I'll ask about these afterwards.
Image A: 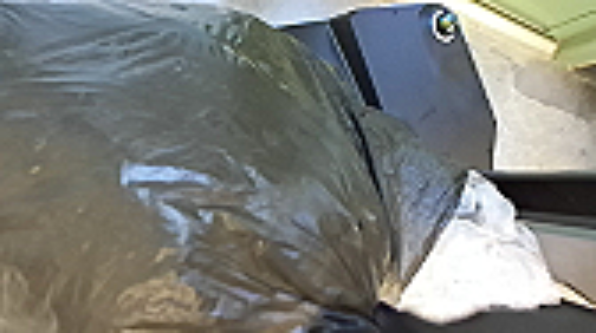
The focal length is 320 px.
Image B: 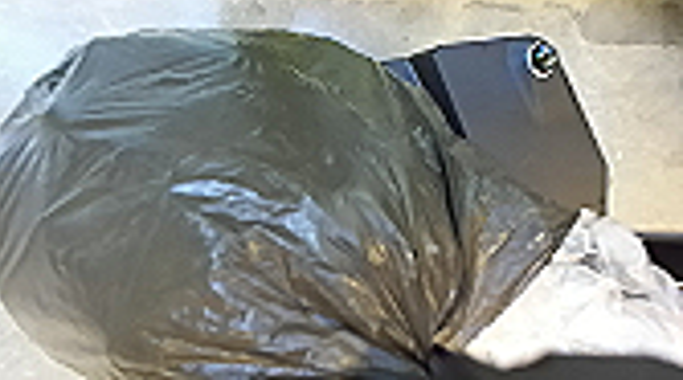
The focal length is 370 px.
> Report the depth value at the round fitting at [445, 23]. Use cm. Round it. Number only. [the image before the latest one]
58
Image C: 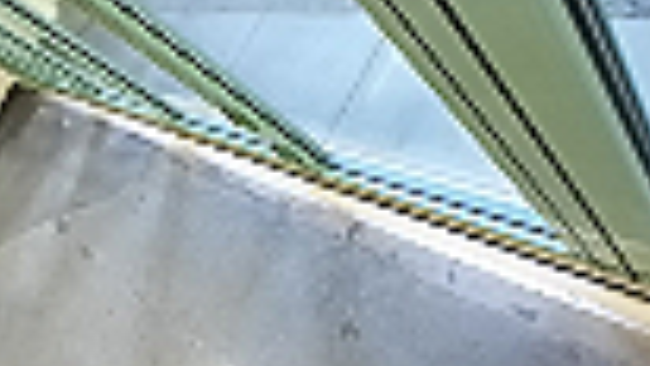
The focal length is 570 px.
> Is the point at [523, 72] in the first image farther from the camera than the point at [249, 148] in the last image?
Nope
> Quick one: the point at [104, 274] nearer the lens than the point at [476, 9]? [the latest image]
Nope
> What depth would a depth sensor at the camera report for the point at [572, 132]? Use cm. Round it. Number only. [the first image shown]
121
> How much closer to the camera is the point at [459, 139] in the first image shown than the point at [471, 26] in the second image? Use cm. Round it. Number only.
37
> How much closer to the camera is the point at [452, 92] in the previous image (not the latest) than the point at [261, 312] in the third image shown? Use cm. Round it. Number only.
113
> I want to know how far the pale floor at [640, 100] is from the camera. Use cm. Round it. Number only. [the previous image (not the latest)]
116
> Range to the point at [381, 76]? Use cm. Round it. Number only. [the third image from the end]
52
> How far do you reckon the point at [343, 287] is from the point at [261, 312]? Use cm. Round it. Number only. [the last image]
29
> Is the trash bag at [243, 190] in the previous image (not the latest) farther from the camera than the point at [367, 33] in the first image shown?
Nope
